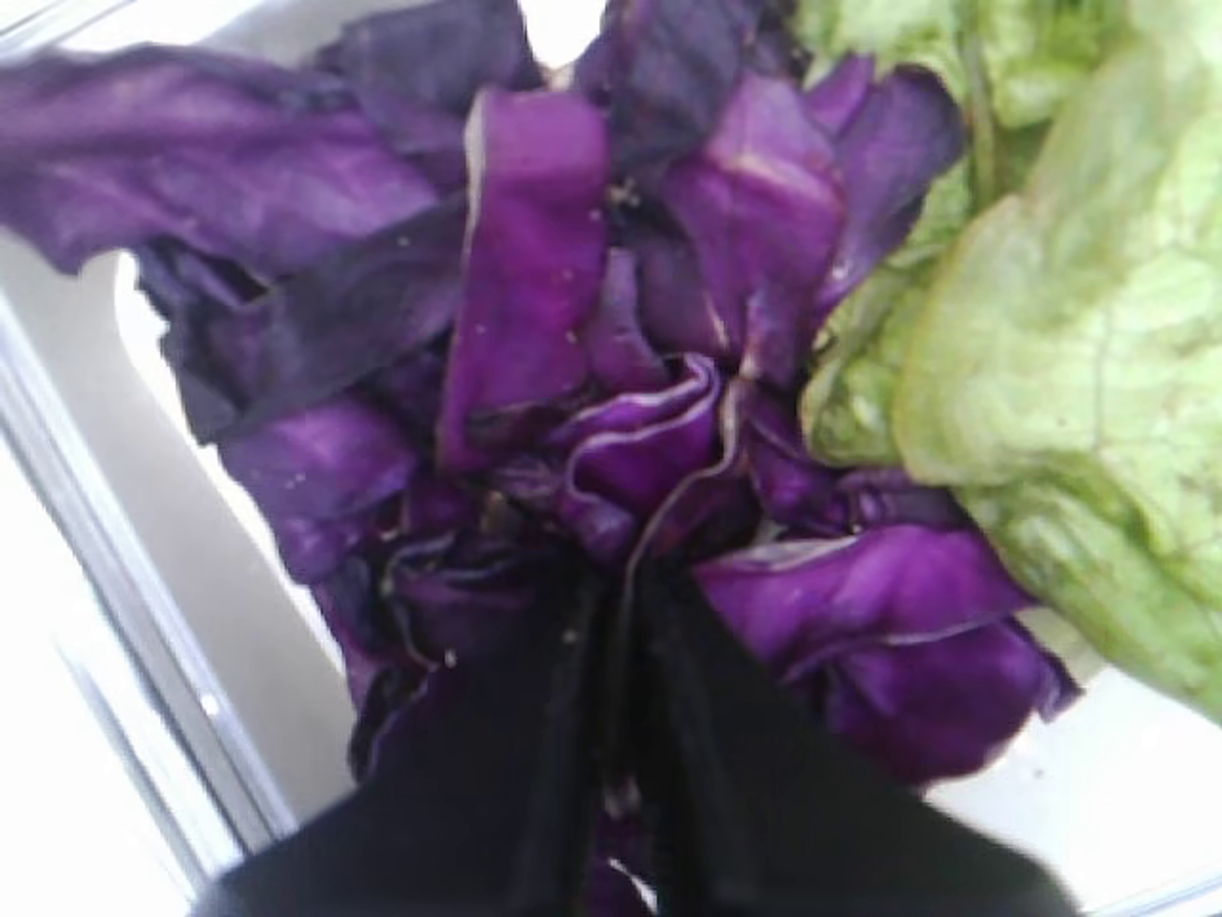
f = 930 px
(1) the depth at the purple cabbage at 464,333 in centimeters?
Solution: About 11.2 cm.
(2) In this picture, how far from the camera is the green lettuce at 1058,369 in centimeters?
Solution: About 10.3 cm.
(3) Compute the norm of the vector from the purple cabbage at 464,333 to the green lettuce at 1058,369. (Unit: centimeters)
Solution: About 6.7 cm.
